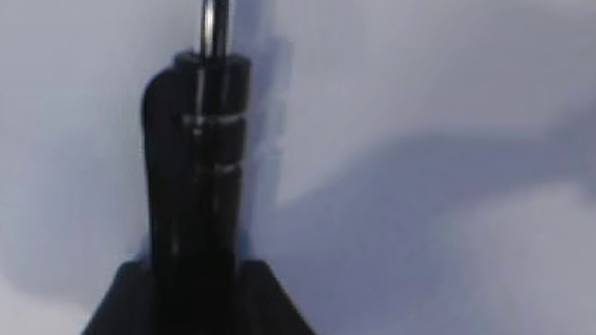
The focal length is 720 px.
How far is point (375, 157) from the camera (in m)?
0.116
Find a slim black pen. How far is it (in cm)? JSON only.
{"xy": [195, 104], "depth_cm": 9.9}
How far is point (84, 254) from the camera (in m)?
0.126
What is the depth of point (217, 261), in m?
0.106
